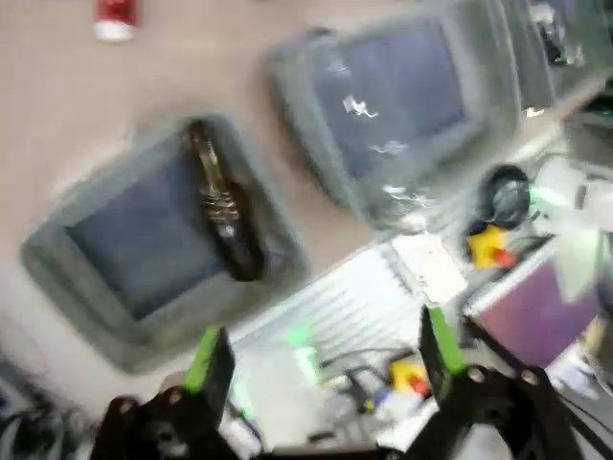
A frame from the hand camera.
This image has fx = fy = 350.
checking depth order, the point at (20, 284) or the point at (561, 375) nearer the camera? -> The point at (20, 284)
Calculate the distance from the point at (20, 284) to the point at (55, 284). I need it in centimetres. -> 10.3 cm
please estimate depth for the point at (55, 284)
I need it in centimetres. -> 32.0 cm
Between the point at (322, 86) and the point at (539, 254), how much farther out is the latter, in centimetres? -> 38.5 cm
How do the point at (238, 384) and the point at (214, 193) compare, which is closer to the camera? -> The point at (214, 193)
